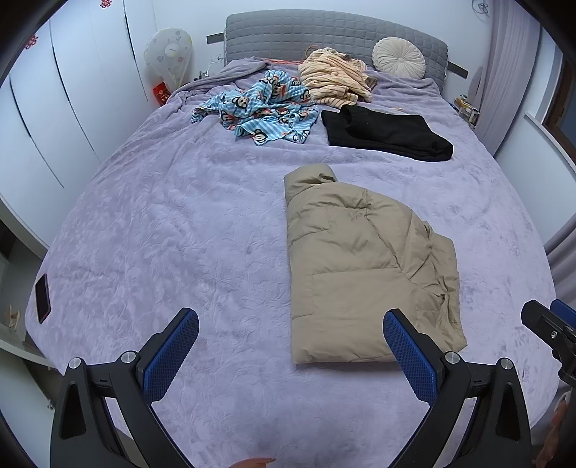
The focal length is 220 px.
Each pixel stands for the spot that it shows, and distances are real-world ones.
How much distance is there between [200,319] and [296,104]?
0.82 metres

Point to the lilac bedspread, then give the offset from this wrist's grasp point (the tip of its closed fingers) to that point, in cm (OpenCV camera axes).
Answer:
(172,230), offset (-26.8, -6.8, 32.9)

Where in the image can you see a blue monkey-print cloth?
(263, 107)

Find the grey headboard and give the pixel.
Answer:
(324, 32)

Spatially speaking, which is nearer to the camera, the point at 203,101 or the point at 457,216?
the point at 457,216

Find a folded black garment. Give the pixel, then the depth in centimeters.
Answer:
[385,131], 64.6 centimeters

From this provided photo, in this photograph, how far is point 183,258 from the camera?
0.42 m

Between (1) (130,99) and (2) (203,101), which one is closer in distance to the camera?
(2) (203,101)

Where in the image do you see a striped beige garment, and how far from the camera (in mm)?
(334, 79), 774 mm

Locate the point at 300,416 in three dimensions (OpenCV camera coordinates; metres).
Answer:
(0.017, 0.263, 0.265)

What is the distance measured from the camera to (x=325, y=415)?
266mm

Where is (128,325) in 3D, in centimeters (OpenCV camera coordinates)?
(-31.5, 15.8, 32.9)

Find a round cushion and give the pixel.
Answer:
(397, 57)

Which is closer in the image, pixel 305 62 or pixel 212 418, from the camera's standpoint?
pixel 212 418

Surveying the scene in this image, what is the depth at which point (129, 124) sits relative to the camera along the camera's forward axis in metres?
1.26

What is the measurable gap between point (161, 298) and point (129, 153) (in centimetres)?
61.0

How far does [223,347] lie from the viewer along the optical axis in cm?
33.2

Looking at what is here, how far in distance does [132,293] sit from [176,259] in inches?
5.07

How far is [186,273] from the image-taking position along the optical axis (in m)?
0.41

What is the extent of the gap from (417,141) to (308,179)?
53.0 centimetres

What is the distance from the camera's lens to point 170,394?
0.26 meters

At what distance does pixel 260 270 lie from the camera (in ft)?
1.36

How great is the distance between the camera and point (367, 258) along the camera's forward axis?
1.008 feet
